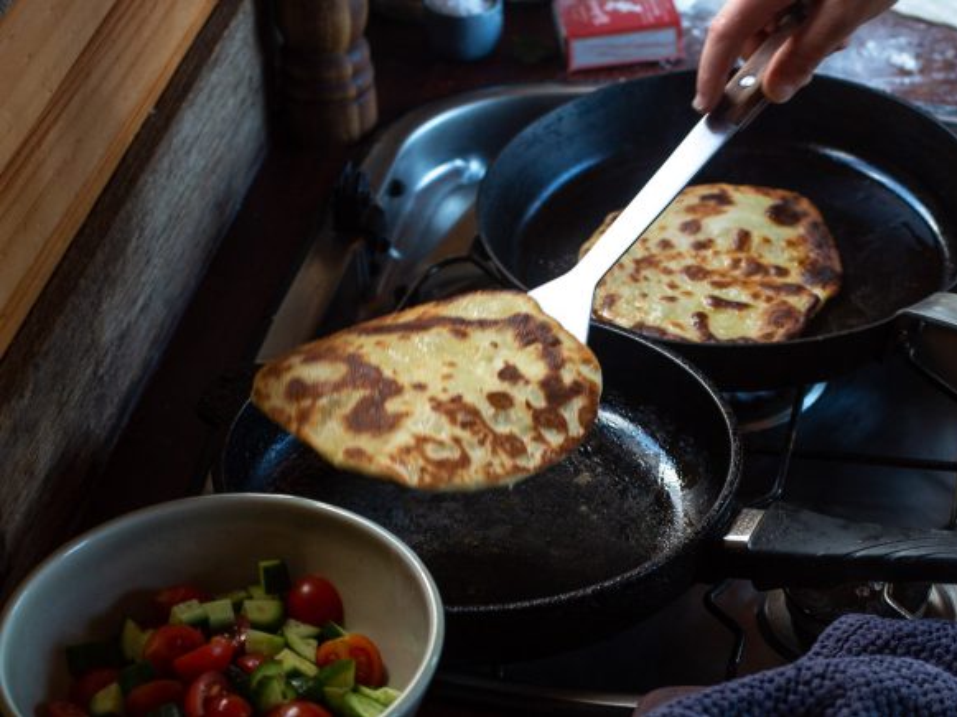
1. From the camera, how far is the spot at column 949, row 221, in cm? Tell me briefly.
Close to 125.8 cm.
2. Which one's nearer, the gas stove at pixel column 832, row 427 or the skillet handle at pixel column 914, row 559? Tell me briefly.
Should be the skillet handle.
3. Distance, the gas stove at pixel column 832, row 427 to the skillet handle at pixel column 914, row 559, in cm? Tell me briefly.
Somewhere around 23.6 cm.
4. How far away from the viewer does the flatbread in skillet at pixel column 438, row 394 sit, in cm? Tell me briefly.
Estimated at 97.3 cm.
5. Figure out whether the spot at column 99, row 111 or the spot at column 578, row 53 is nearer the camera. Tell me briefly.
The spot at column 99, row 111 is closest.
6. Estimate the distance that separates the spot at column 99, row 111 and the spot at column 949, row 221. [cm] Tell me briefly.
My estimate is 50.6 cm.
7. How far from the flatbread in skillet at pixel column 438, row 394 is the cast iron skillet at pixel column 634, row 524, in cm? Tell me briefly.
~12.3 cm
